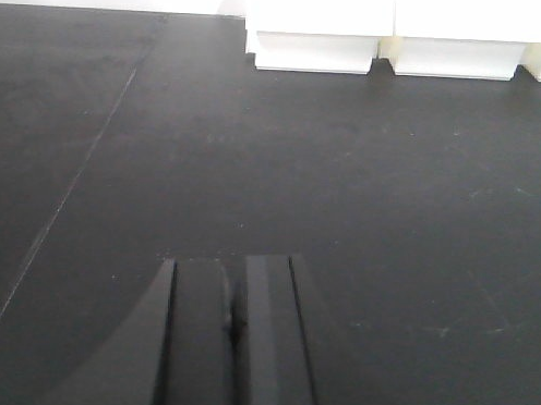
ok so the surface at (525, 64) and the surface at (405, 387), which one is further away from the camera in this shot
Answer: The surface at (525, 64), it's more distant.
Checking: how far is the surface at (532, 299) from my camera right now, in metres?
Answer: 0.345 meters.
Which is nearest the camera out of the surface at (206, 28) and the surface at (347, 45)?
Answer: That's the surface at (347, 45).
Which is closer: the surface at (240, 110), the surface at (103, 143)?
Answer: The surface at (103, 143) sits closer.
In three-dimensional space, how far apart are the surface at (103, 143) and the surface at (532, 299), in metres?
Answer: Somewhere around 0.333 meters.
